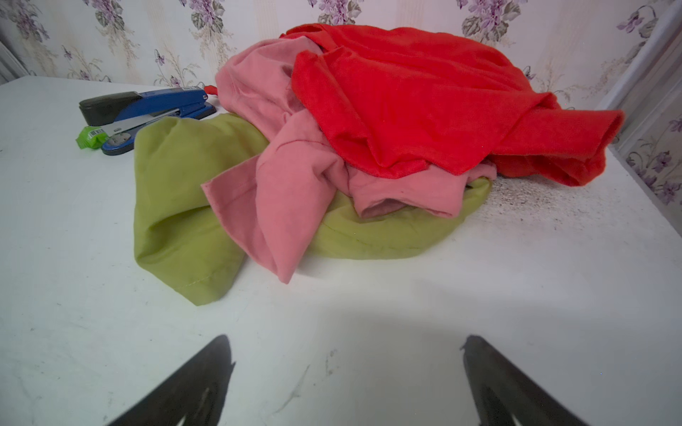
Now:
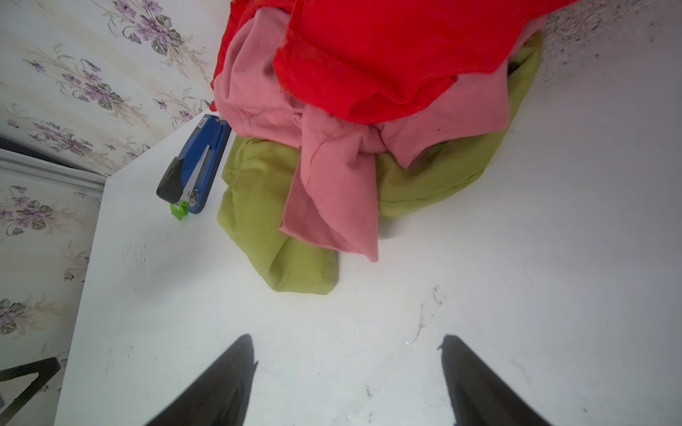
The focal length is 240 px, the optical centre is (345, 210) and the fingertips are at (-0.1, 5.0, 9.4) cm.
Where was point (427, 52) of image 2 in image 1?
[414, 138]
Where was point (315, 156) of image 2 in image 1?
[286, 145]
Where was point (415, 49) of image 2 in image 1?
[406, 131]
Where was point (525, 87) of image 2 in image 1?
[474, 204]
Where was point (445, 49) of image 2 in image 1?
[428, 143]
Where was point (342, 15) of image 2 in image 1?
[365, 78]
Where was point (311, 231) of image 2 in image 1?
[233, 216]
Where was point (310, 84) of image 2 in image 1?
[317, 92]
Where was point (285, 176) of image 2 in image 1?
[241, 153]
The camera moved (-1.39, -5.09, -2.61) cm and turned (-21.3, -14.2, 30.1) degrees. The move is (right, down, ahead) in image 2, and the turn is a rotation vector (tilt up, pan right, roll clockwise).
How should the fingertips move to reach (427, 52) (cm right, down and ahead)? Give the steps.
Match in image 1: (414, 138)
Lens distortion: small
Without the rotation = (414, 138) rotated by (21.3, 14.2, -30.1) degrees = (417, -45)
Disparity in y = -45 - 52 = -97 px
Pixels from centre = -45 - 210 = -255 px
Depth = (focal length * move down - pixels from centre * move ahead) / disparity = (240 * (-5.09) - (-255) * (-2.61)) / (-97) = (-1221.6 - 665.55) / (-97) = -1887.15 / (-97) = 19.5 cm
Right of the camera ≈ 6.7 cm
Down from the camera ≈ -12.1 cm
From the fingertips = (right, down, depth) - fingertips = (6.7, -12.1, 19.5) - (-0.1, 5.0, 9.4) = (6.8, -17.1, 10.1) cm
Between the fingers? no
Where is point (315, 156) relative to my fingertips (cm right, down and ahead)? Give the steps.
Match in image 1: (286, 145)
Lens distortion: small
Without the rotation = (286, 145) rotated by (21.3, 14.2, -30.1) degrees = (288, 74)
Disparity in y = 74 - 156 = -82 px
Pixels from centre = 74 - 210 = -136 px
Depth = (focal length * move down - pixels from centre * move ahead) / disparity = (240 * (-5.09) - (-136) * (-2.61)) / (-82) = (-1221.6 - 354.96) / (-82) = -1576.56 / (-82) = 19.2 cm
Right of the camera ≈ -2.4 cm
Down from the camera ≈ -4.1 cm
From the fingertips = (right, down, depth) - fingertips = (-2.4, -4.1, 19.2) - (-0.1, 5.0, 9.4) = (-2.3, -9.1, 9.8) cm
Between the fingers? no
